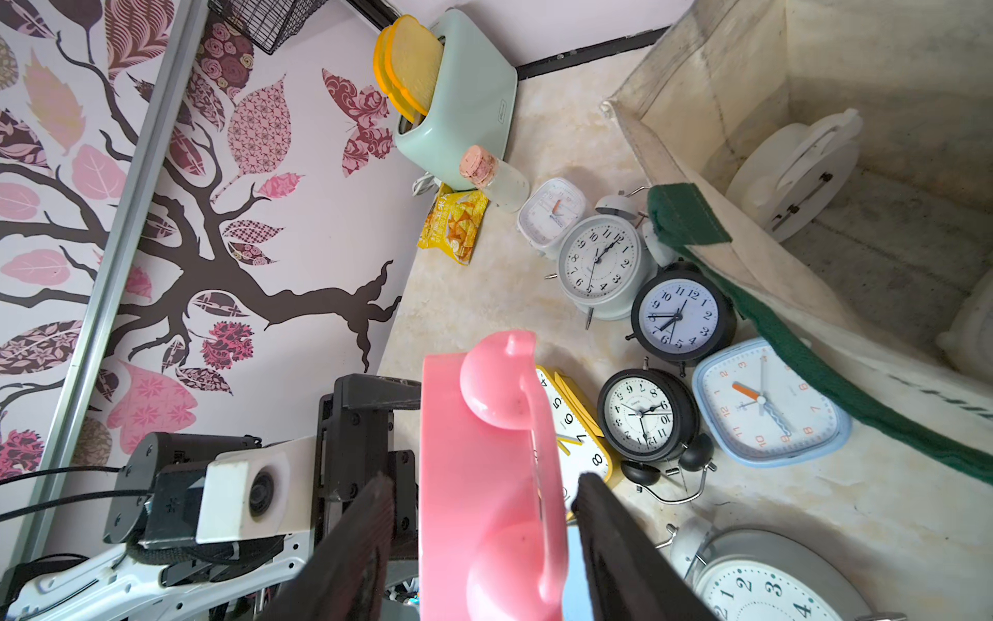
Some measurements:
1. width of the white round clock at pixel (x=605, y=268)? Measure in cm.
10.8 cm.
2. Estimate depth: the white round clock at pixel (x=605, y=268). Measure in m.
0.404 m.
